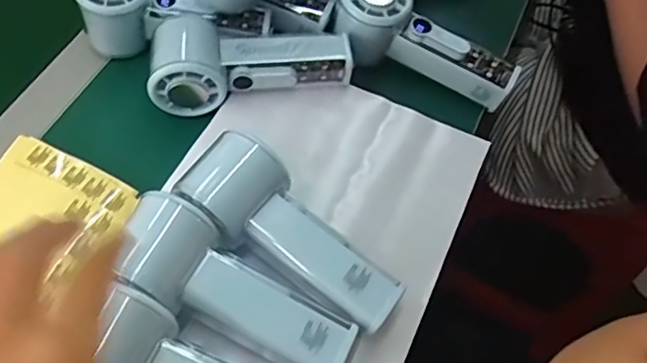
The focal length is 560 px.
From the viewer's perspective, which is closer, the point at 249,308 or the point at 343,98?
the point at 249,308

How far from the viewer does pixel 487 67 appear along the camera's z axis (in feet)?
1.483

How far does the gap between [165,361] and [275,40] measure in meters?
0.253

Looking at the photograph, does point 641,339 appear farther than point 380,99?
No

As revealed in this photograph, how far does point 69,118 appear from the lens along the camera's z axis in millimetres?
468

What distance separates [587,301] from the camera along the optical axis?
3.096 feet

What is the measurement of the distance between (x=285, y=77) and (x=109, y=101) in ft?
0.544

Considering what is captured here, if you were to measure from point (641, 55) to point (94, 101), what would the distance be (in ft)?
1.724

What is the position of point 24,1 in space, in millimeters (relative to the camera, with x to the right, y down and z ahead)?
(-436, -264, 783)

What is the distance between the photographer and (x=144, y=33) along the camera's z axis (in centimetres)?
44.8

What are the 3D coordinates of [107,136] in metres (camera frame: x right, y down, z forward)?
(-0.194, -0.041, 0.486)

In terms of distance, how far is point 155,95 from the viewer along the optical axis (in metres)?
0.411

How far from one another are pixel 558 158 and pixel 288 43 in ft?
1.362

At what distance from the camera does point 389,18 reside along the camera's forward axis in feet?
1.431

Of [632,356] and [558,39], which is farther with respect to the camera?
[558,39]

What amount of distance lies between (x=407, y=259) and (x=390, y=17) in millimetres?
186

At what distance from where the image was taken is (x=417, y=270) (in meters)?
0.387

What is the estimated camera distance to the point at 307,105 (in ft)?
1.433

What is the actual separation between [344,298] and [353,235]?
0.064 meters

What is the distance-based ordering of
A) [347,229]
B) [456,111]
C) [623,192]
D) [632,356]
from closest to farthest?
[632,356] < [347,229] < [456,111] < [623,192]

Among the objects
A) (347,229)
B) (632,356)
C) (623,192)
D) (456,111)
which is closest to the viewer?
(632,356)

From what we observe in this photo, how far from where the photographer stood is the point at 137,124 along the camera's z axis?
48.9 cm

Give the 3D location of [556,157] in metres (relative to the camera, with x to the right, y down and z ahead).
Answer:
(0.279, -0.029, 0.696)
